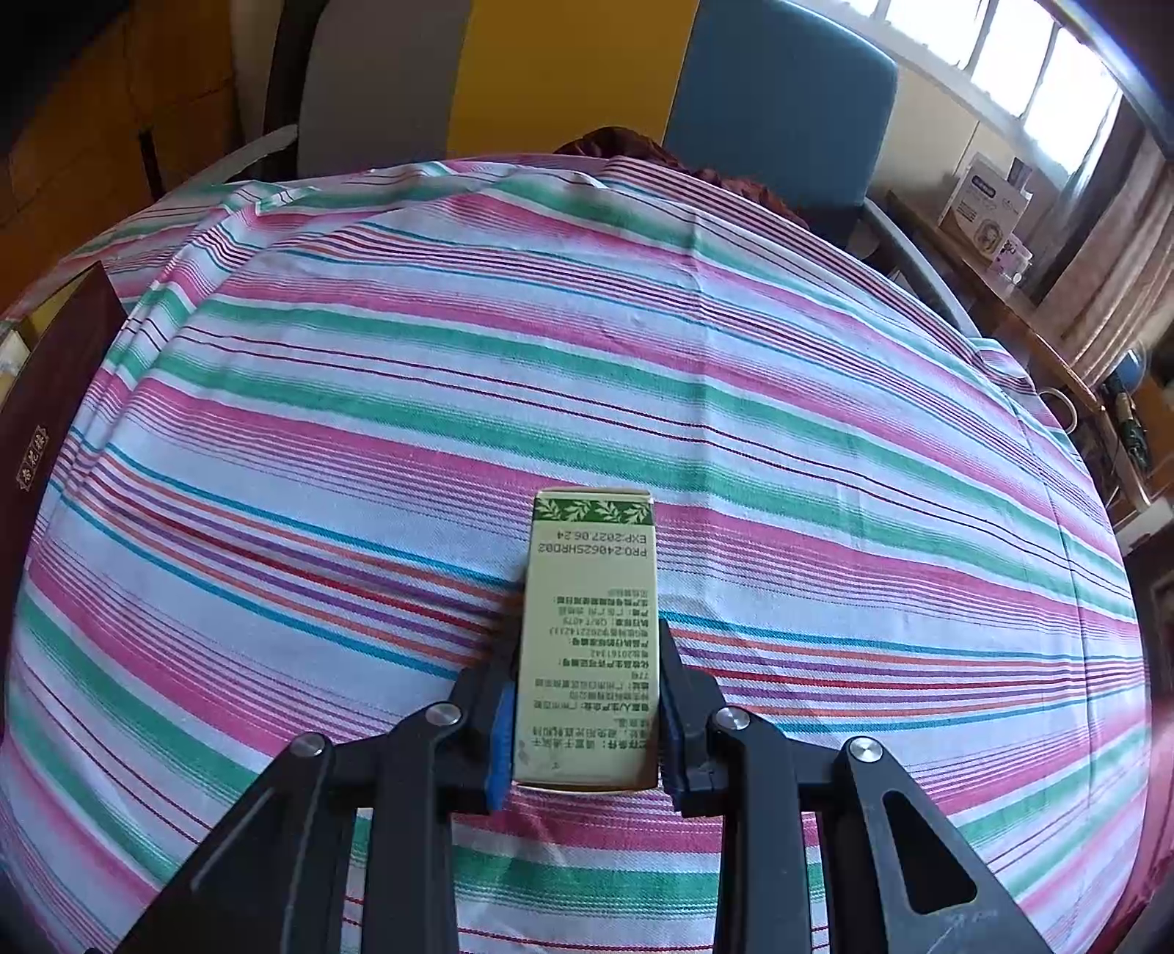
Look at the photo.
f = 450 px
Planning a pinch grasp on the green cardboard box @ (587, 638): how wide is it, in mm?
30 millimeters
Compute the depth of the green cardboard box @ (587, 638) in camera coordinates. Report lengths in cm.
9.6 centimeters
